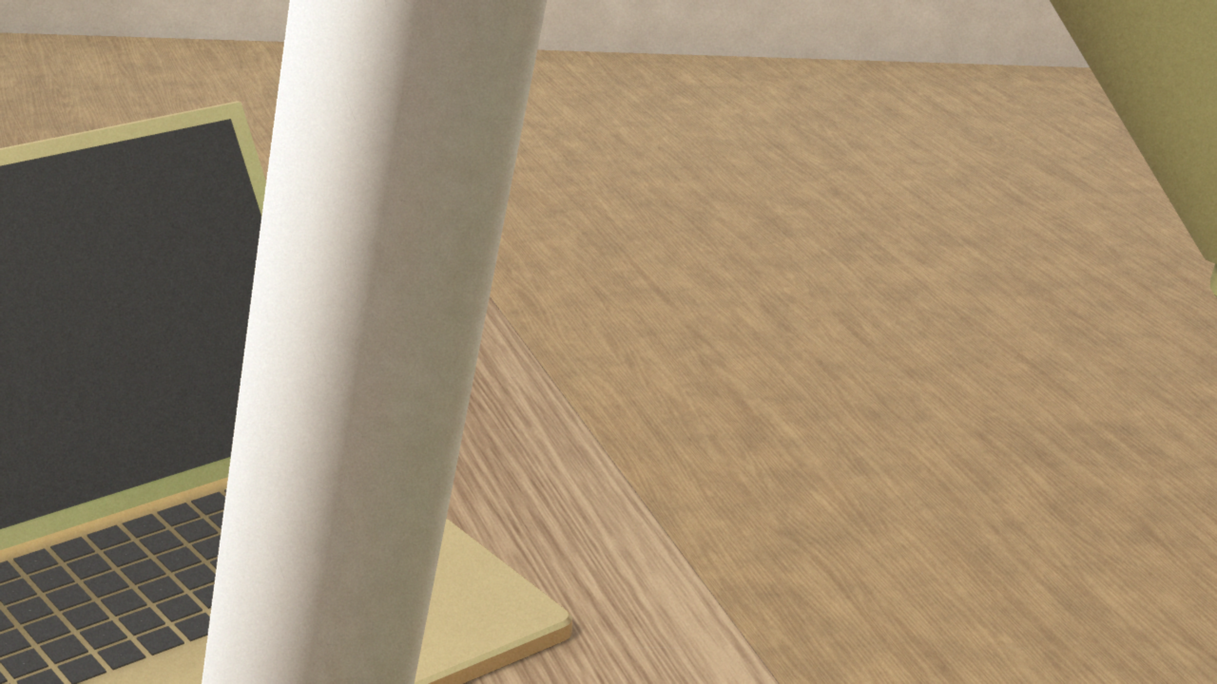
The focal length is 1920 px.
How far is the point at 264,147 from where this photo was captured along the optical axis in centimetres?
347.9

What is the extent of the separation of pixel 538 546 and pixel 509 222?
7.348ft

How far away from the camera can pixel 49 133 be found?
11.517 ft

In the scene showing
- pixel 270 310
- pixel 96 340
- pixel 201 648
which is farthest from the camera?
pixel 96 340

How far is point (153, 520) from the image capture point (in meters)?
0.971

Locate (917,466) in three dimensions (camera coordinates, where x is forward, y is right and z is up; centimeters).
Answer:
(250.3, 40.1, -16.3)

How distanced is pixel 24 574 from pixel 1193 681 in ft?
4.958

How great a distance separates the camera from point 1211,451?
2565 mm

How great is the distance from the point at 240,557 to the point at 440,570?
1.795 feet

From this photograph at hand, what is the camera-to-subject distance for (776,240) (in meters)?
3.166

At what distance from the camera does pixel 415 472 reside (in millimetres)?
385

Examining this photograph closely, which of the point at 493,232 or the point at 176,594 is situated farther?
the point at 176,594

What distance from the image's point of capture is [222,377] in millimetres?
1020

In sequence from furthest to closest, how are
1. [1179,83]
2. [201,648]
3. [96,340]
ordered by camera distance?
1. [96,340]
2. [201,648]
3. [1179,83]

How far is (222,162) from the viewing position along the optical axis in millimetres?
1041

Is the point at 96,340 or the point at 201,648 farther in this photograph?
the point at 96,340

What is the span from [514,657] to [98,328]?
0.934 ft

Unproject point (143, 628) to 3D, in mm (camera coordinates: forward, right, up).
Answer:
(886, -214, -132)

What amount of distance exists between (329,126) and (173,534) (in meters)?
0.649

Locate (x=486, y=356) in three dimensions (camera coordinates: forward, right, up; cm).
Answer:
(117.6, -7.5, -0.9)

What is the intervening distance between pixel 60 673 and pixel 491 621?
7.67 inches

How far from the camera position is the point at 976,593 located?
7.350 ft
